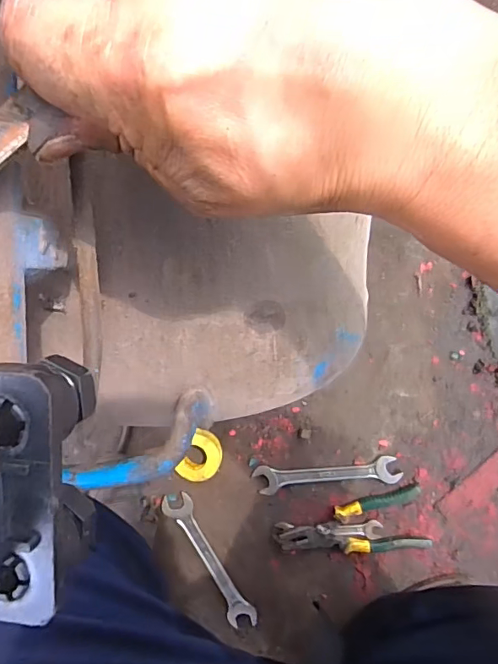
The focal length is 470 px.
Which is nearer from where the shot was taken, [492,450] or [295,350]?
[295,350]

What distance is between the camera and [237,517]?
26.59 inches

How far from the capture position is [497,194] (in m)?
0.132

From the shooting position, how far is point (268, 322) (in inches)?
9.81

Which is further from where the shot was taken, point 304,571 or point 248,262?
point 304,571

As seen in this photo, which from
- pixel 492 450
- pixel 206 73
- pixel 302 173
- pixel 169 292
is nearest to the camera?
pixel 206 73

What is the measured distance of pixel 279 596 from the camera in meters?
0.661

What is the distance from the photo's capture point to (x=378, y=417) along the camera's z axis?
62.1cm

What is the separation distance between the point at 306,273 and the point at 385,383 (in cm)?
39.9

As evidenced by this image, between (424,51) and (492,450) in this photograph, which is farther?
(492,450)

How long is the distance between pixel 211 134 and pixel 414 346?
1.789ft

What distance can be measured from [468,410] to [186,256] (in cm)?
50.9

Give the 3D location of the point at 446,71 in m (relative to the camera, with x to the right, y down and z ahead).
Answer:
(0.051, -0.068, 0.124)

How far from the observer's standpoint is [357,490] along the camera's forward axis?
2.084 feet

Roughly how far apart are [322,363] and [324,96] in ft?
0.606

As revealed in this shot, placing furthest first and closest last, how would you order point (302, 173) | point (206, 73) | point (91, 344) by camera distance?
point (91, 344), point (302, 173), point (206, 73)

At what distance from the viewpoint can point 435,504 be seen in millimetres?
626

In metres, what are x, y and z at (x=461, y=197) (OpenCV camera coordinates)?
(0.060, -0.038, 0.134)

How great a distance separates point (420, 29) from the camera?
122 mm

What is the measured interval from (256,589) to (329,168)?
681 mm

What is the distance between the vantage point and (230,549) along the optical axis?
26.76 inches

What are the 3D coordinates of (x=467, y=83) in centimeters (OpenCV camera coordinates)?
(5.7, -6.5, 12.5)

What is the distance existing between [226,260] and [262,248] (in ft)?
0.069
